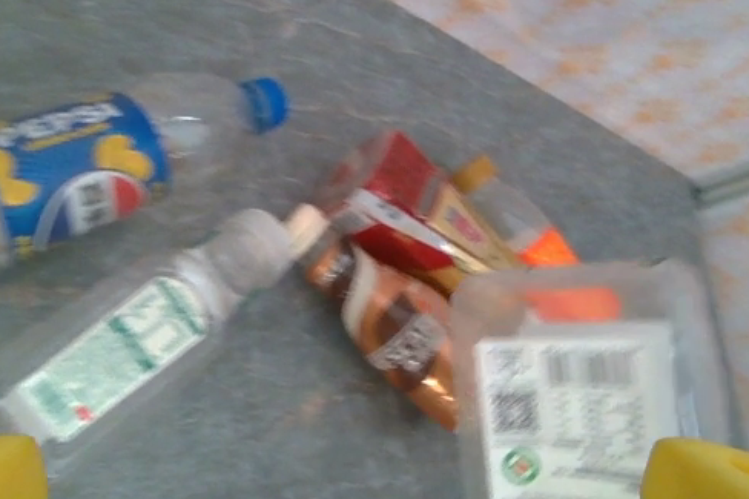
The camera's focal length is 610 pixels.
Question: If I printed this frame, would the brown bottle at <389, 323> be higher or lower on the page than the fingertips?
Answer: Higher.

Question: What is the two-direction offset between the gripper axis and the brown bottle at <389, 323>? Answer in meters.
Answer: 0.025 meters to the right; 0.113 meters down.

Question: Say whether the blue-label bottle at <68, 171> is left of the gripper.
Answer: Yes.

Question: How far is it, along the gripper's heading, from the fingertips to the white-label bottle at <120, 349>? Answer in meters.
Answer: Approximately 0.123 meters.

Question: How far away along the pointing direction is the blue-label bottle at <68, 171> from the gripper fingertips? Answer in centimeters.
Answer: Approximately 16.4 centimeters.

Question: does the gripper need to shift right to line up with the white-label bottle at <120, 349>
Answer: No.

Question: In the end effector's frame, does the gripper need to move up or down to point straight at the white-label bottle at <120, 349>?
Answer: Down.

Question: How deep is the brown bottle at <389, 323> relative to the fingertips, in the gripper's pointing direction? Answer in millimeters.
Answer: Approximately 210 millimeters.

